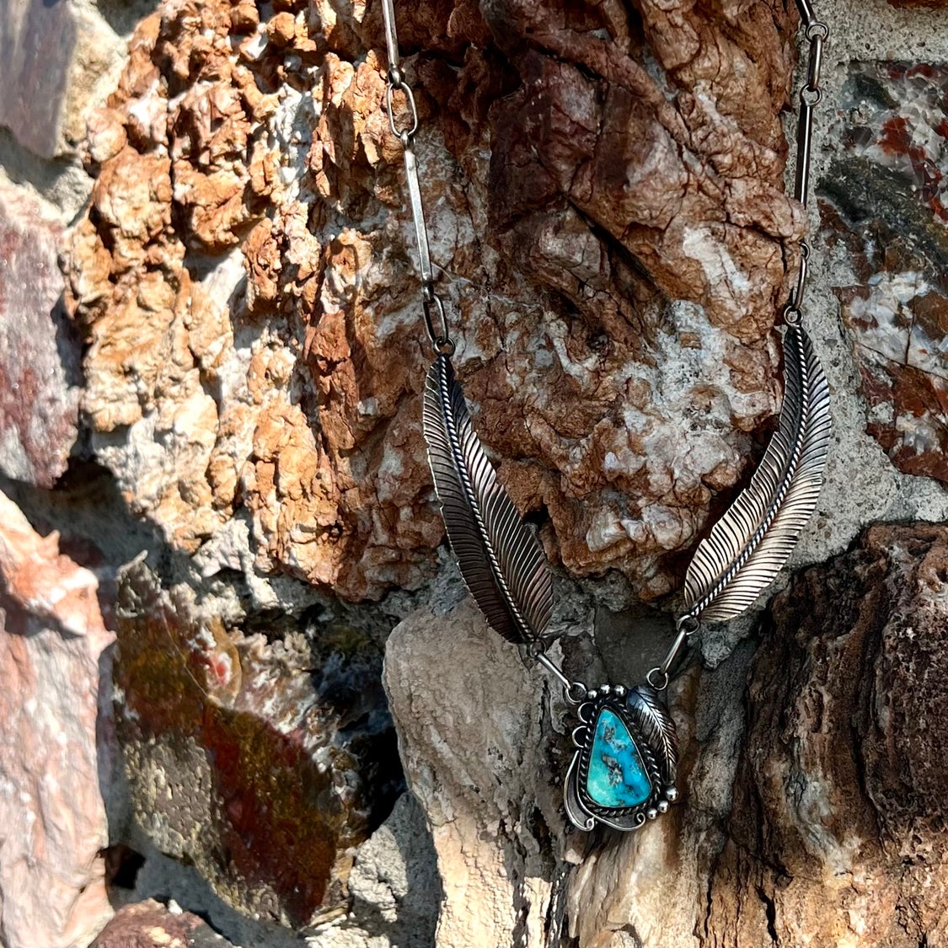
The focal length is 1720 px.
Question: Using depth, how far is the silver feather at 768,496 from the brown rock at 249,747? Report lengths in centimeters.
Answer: about 14.6 centimeters

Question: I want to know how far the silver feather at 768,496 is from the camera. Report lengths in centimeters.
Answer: about 37.4 centimeters

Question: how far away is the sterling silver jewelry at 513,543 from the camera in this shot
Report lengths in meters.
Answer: about 0.373 meters

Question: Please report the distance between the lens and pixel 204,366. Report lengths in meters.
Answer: about 0.431 meters

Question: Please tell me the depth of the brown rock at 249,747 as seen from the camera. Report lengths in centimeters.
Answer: about 41.9 centimeters

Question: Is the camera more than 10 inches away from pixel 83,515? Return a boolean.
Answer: true

